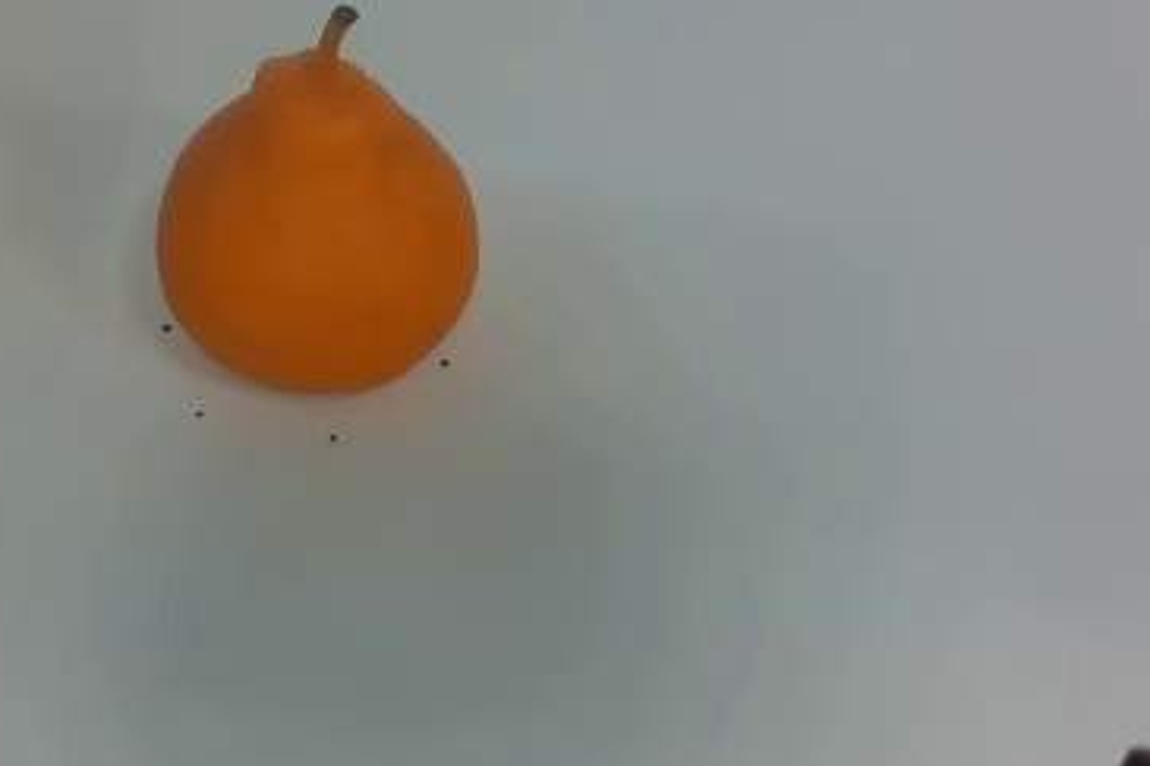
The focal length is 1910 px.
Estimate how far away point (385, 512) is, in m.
0.48
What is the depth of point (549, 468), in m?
0.48
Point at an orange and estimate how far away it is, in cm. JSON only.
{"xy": [322, 228], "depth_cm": 46.4}
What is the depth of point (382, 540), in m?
0.47
